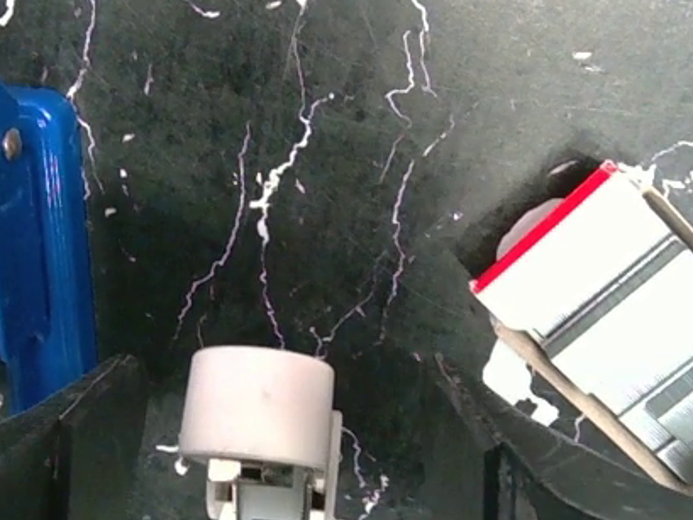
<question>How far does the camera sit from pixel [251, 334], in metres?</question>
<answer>That's 0.166 m.</answer>
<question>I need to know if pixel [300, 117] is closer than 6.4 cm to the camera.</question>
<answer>No</answer>
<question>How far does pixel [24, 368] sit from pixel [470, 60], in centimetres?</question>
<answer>I'd say 11.1 cm.</answer>
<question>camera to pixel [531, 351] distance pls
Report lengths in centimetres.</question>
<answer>15.7 cm, roughly.</answer>
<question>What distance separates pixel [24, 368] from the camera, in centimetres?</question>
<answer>Depth: 15.2 cm.</answer>
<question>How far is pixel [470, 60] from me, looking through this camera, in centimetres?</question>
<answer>Pixel [470, 60] sits about 14.4 cm away.</answer>
